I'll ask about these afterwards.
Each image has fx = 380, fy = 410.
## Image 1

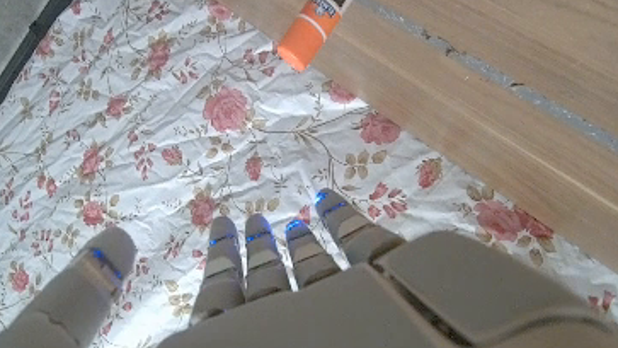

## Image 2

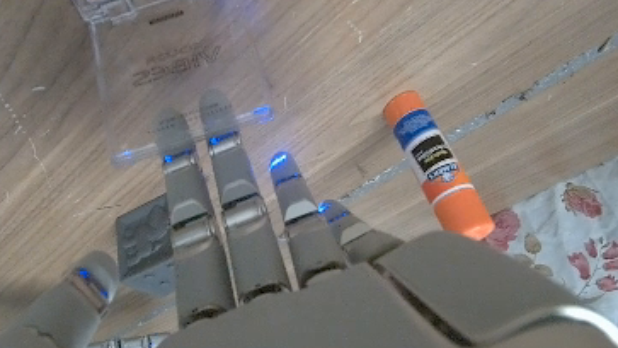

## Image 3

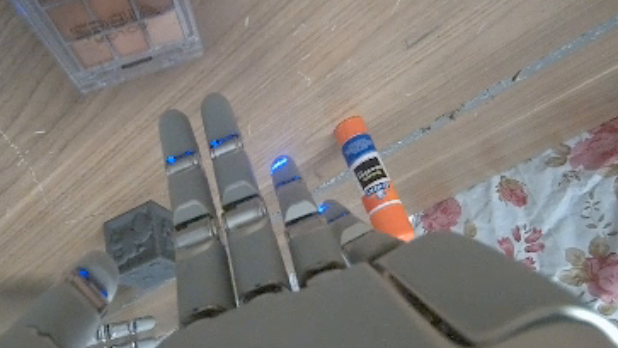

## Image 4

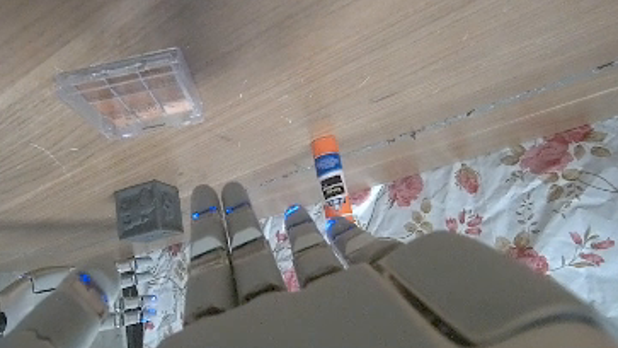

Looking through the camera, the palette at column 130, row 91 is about 215 millimeters away.
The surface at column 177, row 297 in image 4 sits 916 millimeters from the camera.
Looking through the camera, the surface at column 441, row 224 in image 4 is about 681 millimeters away.
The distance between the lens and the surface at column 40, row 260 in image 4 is 706 millimeters.
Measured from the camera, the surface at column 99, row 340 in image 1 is 633 millimeters away.
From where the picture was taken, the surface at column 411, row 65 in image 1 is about 437 millimeters away.
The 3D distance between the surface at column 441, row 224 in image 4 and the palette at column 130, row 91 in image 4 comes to 581 millimeters.
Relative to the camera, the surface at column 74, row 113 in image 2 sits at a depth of 205 millimeters.
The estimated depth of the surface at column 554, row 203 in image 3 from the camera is 574 millimeters.
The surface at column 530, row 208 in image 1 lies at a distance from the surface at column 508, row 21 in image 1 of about 340 millimeters.
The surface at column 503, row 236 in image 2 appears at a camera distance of 568 millimeters.
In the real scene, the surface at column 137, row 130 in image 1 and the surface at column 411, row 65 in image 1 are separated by 528 millimeters, point to point.
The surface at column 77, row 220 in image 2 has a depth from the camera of 280 millimeters.
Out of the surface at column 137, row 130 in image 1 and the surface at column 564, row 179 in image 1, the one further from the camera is the surface at column 137, row 130 in image 1.
